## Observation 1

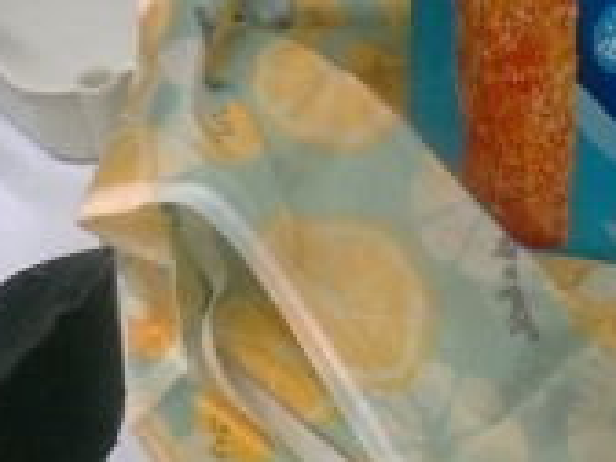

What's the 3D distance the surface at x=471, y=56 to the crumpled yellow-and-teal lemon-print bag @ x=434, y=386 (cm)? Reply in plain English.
They're about 9.8cm apart.
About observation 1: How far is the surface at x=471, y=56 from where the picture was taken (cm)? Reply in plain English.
22.7cm.
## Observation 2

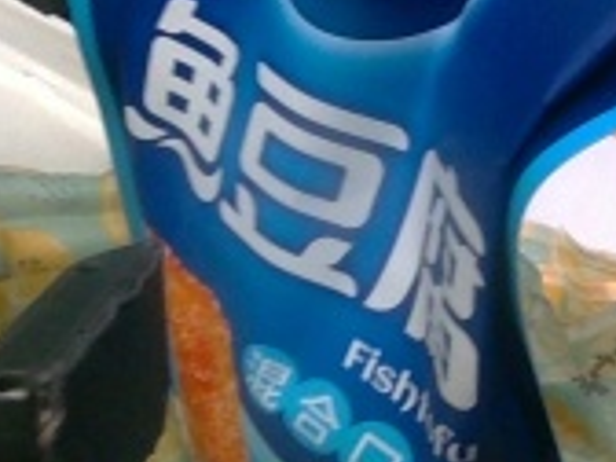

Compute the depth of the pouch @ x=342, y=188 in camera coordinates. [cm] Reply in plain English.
Around 15.1cm.
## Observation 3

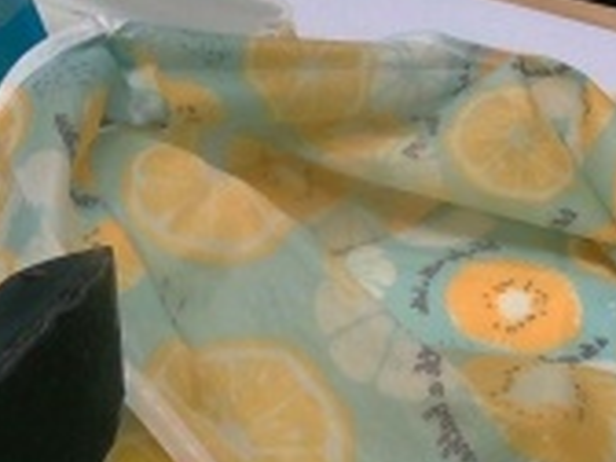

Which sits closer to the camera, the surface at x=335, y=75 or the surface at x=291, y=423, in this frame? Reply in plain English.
Looks like the surface at x=291, y=423.
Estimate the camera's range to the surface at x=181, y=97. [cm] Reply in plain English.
Close to 24.3cm.
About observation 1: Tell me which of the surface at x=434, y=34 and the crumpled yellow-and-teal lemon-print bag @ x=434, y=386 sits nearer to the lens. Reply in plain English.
Going with the crumpled yellow-and-teal lemon-print bag @ x=434, y=386.
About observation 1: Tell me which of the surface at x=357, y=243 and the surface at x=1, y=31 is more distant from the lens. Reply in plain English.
The surface at x=1, y=31 is deeper.
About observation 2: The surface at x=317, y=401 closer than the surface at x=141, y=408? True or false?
False
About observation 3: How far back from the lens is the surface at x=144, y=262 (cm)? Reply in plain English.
Close to 17.9cm.
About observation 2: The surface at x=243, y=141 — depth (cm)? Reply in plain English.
I'd estimate 16.4cm.
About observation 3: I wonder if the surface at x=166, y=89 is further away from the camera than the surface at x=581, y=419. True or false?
True
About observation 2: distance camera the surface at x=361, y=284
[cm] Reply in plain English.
About 15.3cm from the camera.
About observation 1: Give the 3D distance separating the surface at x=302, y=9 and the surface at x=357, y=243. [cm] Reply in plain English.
It's about 9.7cm.
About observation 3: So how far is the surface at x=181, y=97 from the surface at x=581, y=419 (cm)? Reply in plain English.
Just about 14.6cm.
